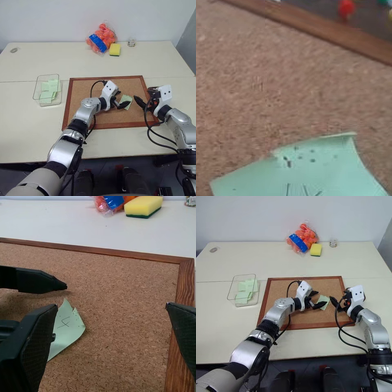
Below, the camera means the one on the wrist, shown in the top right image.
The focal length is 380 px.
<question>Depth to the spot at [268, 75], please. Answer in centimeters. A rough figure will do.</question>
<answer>16 cm</answer>
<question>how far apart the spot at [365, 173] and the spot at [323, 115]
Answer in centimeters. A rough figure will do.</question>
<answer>3 cm</answer>
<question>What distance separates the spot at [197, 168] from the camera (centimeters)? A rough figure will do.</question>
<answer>12 cm</answer>
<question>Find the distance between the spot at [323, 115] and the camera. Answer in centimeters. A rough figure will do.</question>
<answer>15 cm</answer>
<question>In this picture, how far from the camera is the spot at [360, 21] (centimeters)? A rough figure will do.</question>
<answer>22 cm</answer>
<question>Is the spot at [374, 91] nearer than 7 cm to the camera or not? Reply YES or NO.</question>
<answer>NO</answer>
